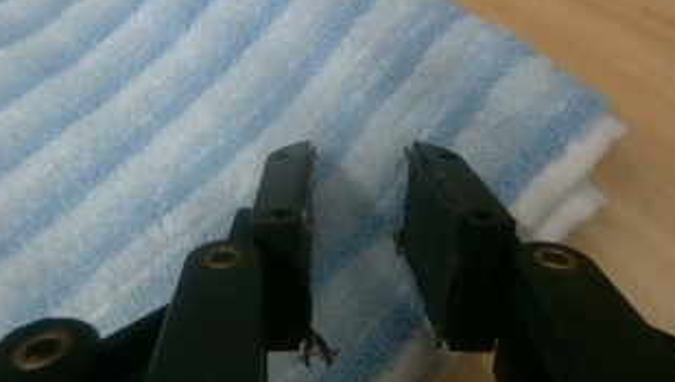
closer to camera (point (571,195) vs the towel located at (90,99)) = point (571,195)
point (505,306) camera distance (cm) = 7.4
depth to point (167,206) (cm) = 10.4
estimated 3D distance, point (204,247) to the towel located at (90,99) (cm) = 8.1
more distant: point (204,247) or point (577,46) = point (577,46)
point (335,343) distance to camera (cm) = 8.8
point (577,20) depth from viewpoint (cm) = 13.8
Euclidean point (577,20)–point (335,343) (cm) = 11.6
